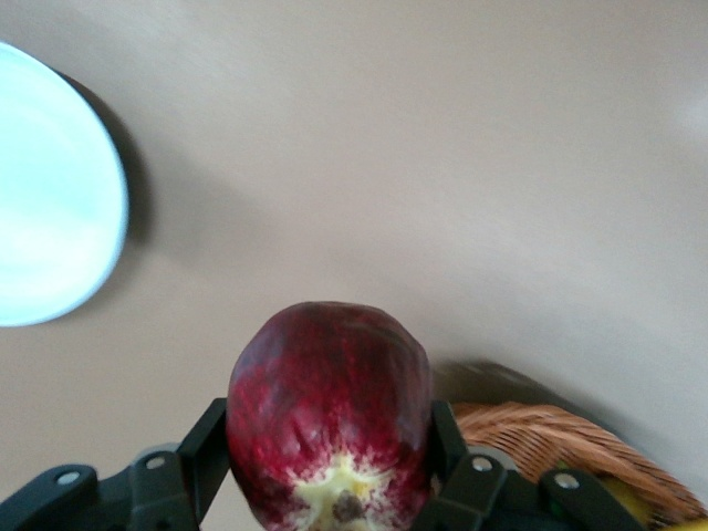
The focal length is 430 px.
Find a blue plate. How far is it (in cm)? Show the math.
Pixel: (62, 179)
Edge pixels: (64, 81), (64, 313)
Size in the image = 313 - 81 = 232 px
Real size ≈ 16.4 cm
Depth = focal length * real size / size in the image = 430 * 16.4 / 232 = 30.4 cm
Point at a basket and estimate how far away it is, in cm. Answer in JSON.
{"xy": [586, 447], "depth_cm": 35.0}
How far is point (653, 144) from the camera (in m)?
0.340
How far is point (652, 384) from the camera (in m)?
0.392
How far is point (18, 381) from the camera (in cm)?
35.5
